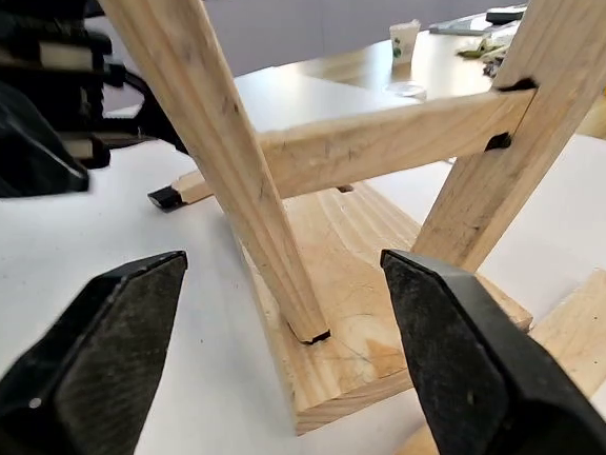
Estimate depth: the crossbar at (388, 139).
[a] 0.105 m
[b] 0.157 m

[a]

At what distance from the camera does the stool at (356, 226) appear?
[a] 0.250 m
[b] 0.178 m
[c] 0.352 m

[a]

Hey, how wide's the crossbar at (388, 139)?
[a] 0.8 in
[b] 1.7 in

[a]

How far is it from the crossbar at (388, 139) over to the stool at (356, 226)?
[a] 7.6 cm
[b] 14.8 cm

[b]

